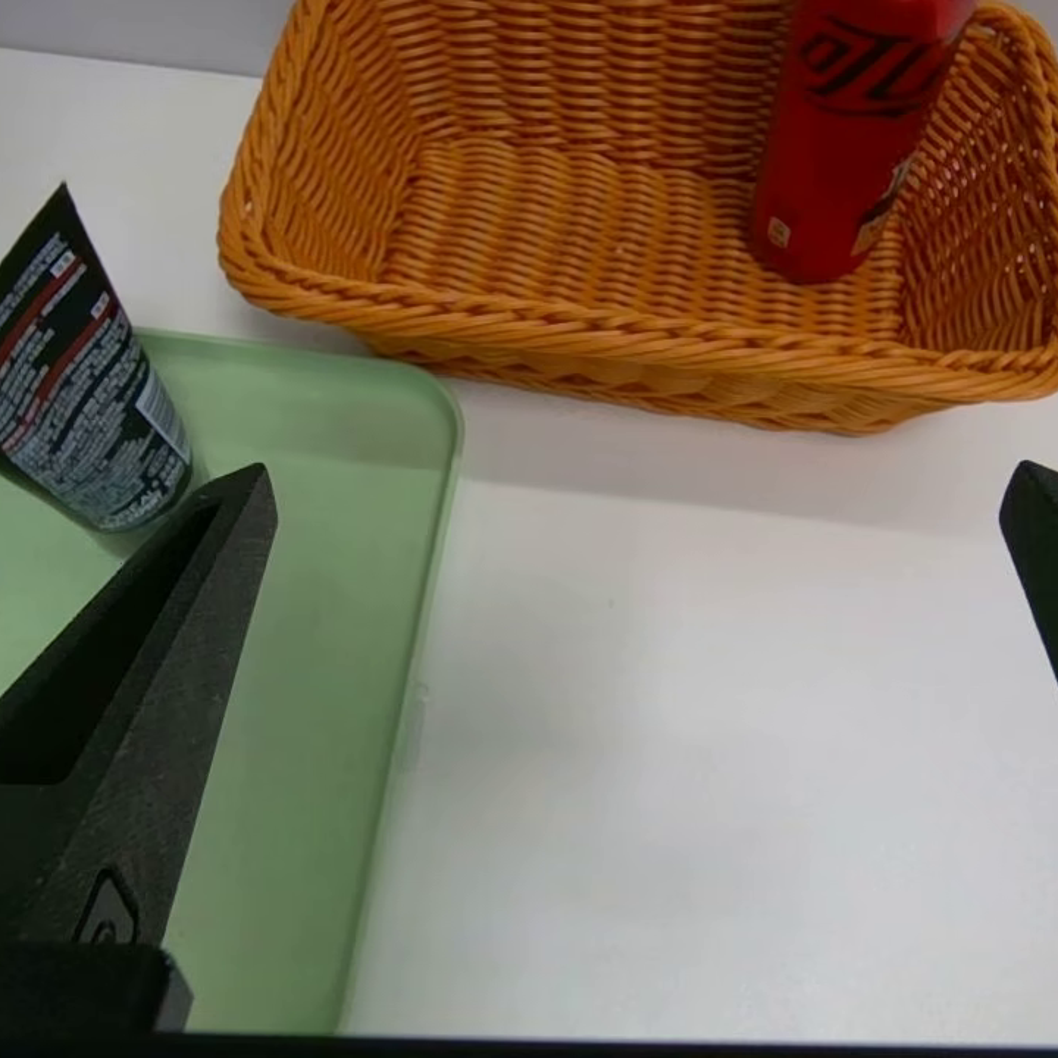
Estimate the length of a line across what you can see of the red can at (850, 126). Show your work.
True size ~ 5.4 cm
Opposite edges: (776, 96), (913, 152)
Apparent size = sqrt((913 - 776)**2 + (152 - 96)**2) = 148 px
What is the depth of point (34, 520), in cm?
36.3
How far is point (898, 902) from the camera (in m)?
0.32
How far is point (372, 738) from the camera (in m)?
0.33
